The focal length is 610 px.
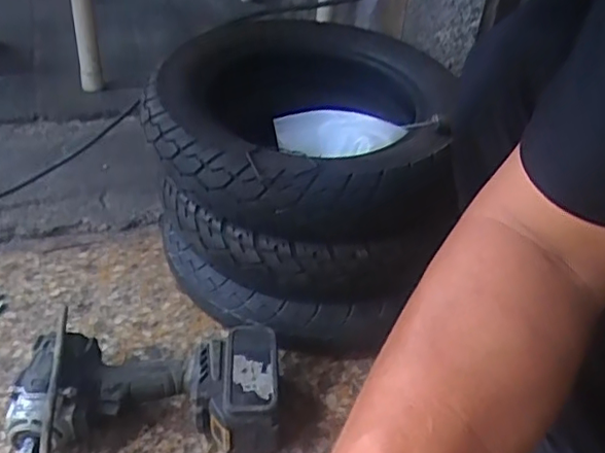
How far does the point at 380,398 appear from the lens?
0.285 meters

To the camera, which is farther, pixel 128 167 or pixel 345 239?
pixel 128 167

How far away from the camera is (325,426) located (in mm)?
622

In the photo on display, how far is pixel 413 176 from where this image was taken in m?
0.595

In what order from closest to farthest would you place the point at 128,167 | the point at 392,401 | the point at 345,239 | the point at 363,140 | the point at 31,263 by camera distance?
the point at 392,401 < the point at 345,239 < the point at 363,140 < the point at 31,263 < the point at 128,167

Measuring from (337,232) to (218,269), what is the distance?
0.146 meters

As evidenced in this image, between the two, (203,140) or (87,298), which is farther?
(87,298)

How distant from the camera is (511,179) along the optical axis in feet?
1.050

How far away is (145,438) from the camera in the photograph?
59.5cm

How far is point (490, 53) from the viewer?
1.292 feet

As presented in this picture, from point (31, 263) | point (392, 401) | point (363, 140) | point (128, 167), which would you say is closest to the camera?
point (392, 401)

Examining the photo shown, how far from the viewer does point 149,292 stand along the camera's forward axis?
2.469 feet

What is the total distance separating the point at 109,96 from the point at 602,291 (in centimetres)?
82.1

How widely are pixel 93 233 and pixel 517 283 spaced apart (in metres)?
0.655

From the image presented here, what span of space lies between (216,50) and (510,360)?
1.804 ft

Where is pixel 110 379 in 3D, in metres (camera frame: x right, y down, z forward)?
(-0.184, 0.146, 0.586)

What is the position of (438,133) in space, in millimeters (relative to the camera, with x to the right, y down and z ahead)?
(140, -96, 630)

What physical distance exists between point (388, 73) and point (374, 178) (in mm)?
247

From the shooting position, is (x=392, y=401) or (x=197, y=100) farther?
(x=197, y=100)

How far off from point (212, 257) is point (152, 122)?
0.500 feet

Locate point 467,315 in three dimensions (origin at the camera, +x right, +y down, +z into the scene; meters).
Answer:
(0.080, 0.043, 0.295)

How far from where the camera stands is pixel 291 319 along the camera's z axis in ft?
2.138

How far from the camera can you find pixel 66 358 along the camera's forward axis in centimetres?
57.5
